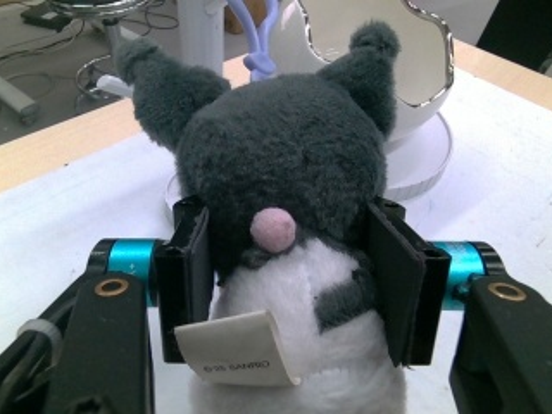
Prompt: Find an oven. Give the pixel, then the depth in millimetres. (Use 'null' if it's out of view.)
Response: null

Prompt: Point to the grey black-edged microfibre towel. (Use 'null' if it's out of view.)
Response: null

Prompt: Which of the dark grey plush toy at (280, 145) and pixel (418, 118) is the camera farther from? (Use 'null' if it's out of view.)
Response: pixel (418, 118)

